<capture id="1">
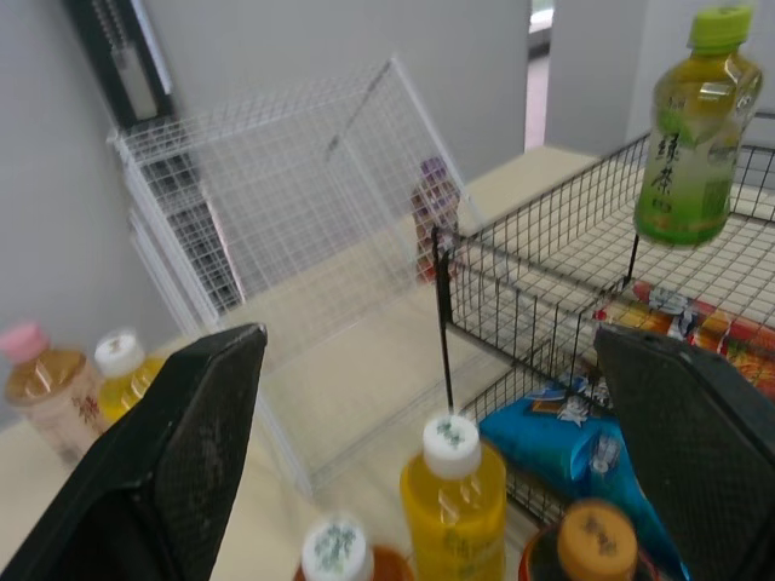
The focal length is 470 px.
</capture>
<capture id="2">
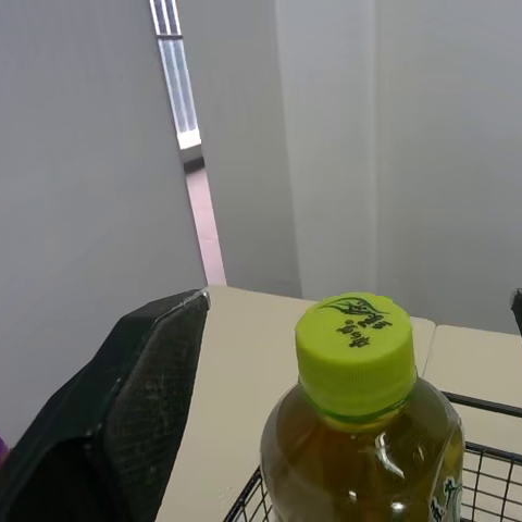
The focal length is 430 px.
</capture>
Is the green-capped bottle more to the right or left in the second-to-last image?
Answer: right
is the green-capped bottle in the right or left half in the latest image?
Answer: right
